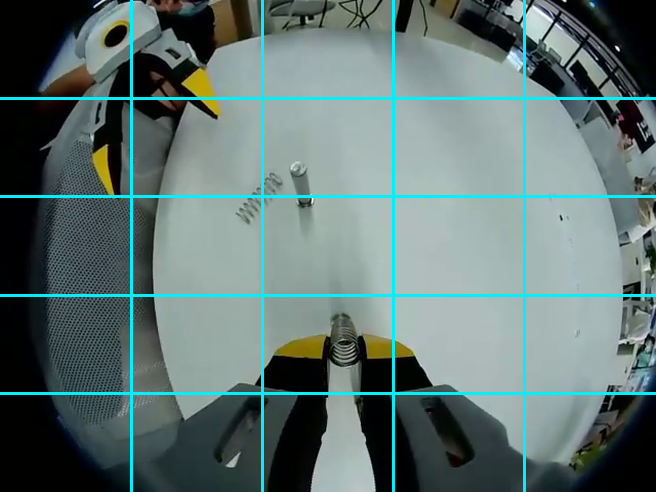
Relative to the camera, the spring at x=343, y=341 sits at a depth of 113mm.
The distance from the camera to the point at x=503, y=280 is 184mm.
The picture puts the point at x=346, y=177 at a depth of 203mm.
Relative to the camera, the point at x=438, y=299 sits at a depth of 178mm.
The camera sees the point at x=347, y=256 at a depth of 185mm.
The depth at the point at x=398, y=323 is 173mm.
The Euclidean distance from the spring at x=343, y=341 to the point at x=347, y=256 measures 84mm.
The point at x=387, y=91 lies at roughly 240mm from the camera.
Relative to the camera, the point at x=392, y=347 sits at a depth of 89mm.
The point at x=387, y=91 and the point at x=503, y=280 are 278mm apart.
